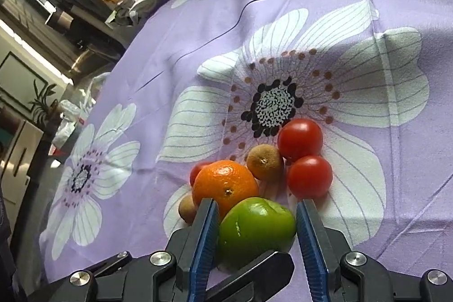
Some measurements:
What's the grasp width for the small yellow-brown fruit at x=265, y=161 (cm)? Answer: 2.5
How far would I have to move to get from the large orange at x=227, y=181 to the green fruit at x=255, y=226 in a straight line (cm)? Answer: 5.4
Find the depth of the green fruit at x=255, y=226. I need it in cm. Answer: 12.0
